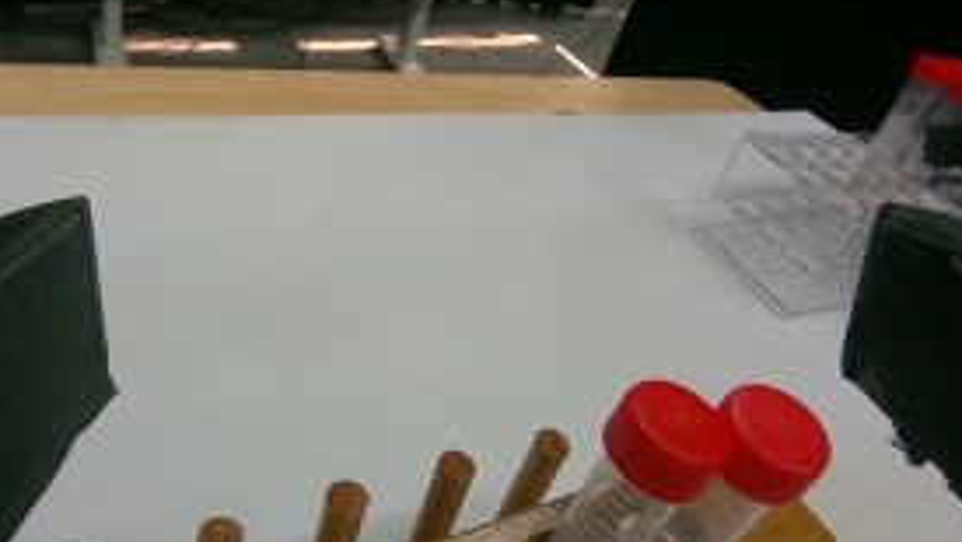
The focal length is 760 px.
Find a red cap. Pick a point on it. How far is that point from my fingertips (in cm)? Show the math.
Where the fingertips would meet: at (467, 251), depth ≈ 11.4 cm
Red cap: at (666, 438), depth ≈ 13.5 cm
Forward = object depth − fingertip depth = 13.5 − 11.4 = 2.1 cm
Right of the fingertips ≈ 3.7 cm
Down from the fingertips ≈ 3.5 cm
Distance = √(forward² + right² + down²) = √(2.1² + 3.7² + 3.5²) = 5.5 cm
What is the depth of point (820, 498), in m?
0.311
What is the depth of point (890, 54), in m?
1.143
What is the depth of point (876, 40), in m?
1.165
